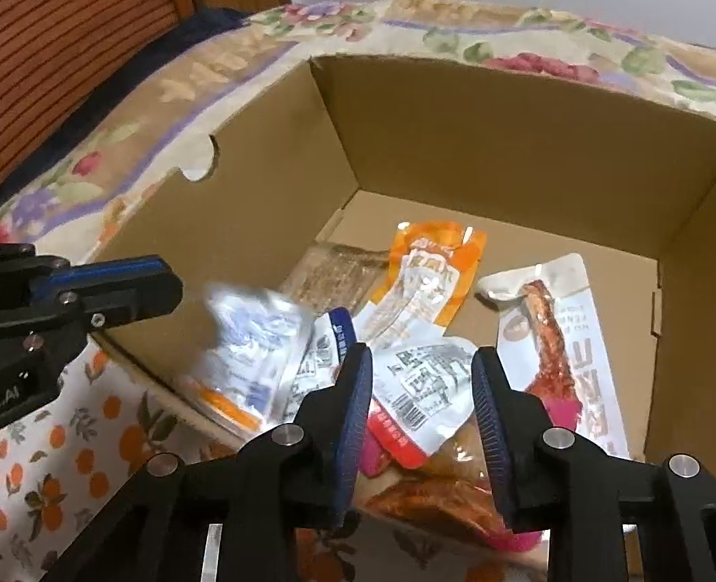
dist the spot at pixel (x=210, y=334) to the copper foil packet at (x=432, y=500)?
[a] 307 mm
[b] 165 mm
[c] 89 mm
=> [b] 165 mm
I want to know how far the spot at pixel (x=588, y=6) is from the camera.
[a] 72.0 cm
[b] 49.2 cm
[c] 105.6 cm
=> [c] 105.6 cm
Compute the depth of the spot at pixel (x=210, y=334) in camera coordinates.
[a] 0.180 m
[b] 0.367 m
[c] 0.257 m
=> [c] 0.257 m
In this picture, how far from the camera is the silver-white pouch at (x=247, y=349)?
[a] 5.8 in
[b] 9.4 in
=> [b] 9.4 in
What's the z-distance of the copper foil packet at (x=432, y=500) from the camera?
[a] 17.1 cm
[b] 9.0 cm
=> [a] 17.1 cm
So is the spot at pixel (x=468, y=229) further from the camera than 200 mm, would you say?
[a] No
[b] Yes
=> [b] Yes
